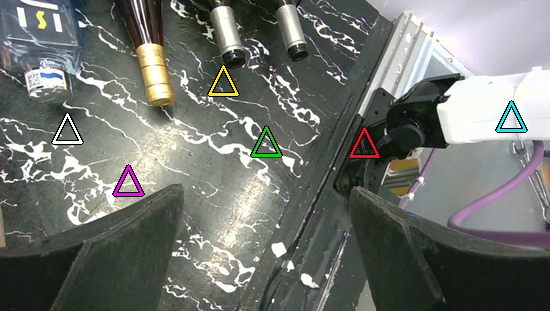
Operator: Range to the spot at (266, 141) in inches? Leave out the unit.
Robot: 15.2
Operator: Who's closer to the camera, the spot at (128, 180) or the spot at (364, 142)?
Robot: spot at (128, 180)
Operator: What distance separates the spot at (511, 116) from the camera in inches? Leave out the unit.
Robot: 10.0
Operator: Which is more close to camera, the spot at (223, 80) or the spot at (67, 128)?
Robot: spot at (67, 128)
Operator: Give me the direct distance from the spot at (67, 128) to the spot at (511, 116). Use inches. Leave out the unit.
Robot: 17.7
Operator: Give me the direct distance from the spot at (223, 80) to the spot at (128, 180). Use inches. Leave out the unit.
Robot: 6.9
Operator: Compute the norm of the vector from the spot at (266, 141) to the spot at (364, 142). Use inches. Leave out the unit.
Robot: 6.0
